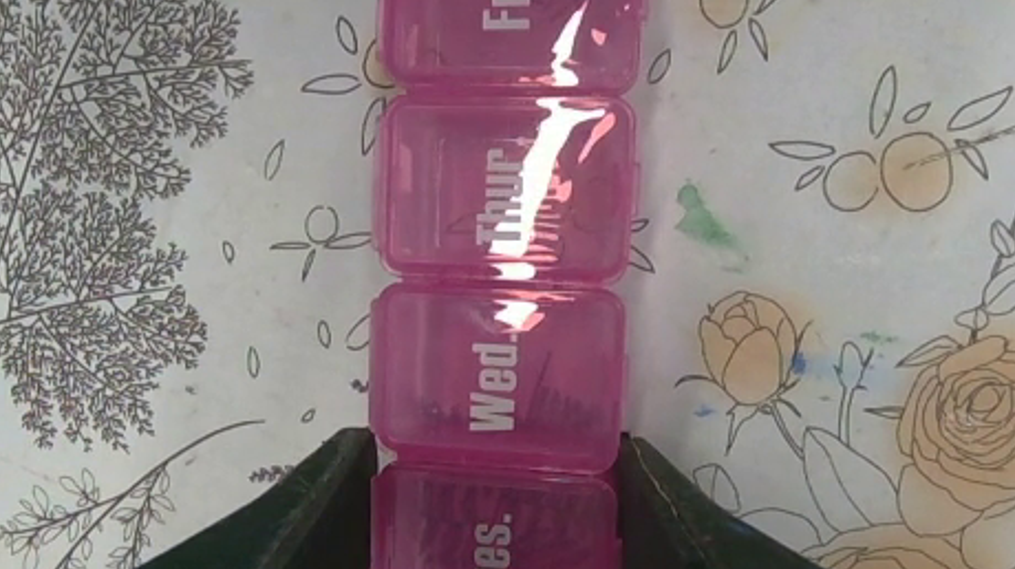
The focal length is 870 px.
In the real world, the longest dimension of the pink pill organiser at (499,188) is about 39 mm.
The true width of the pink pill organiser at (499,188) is 27 mm.
